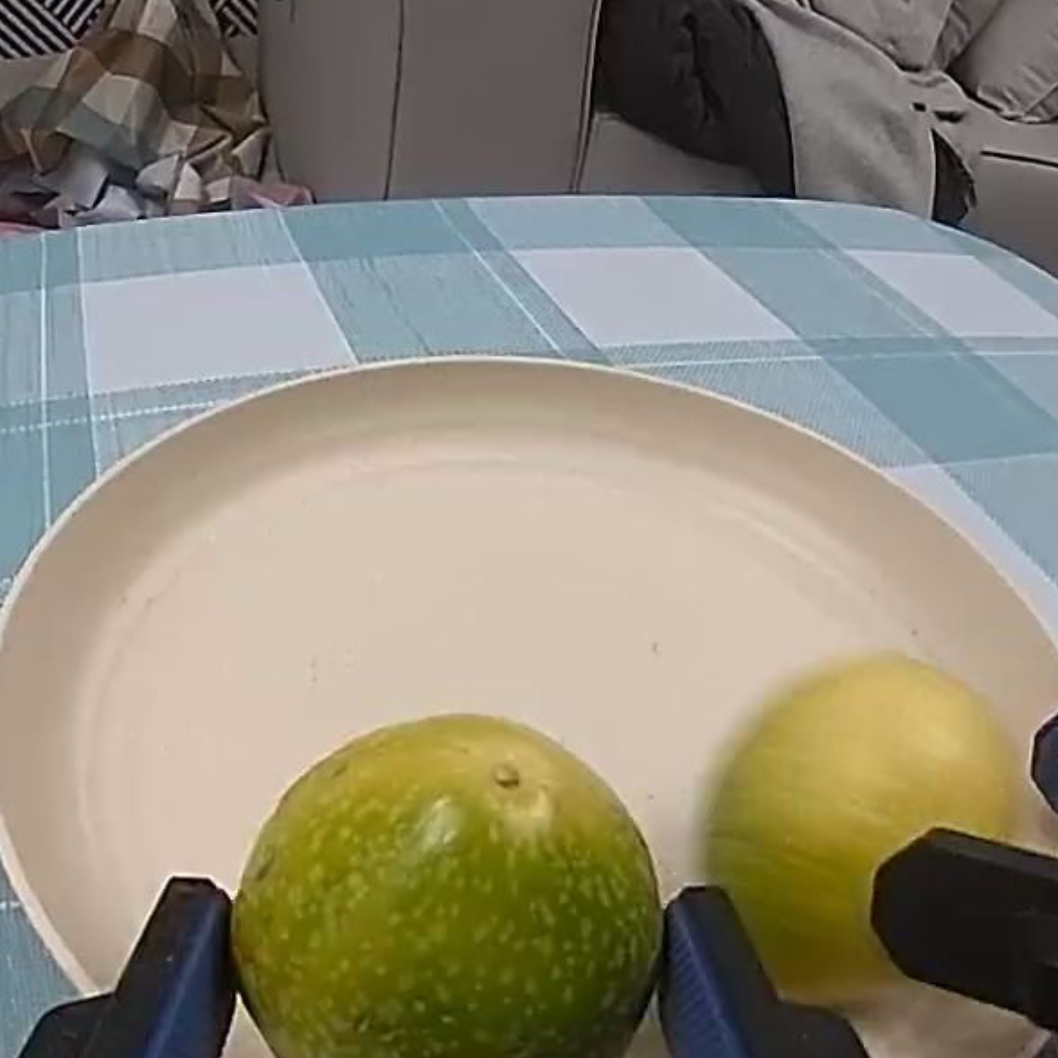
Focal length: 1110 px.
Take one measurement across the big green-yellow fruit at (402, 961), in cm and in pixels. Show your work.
Real size ≈ 4.3 cm
Opposite edges: (272, 1048), (624, 814)
Apparent size = sqrt((624 - 272)^2 + (1048 - 814)^2) = 423 px
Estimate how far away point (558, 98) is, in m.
1.042
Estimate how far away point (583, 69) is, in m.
1.028
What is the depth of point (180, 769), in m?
0.211
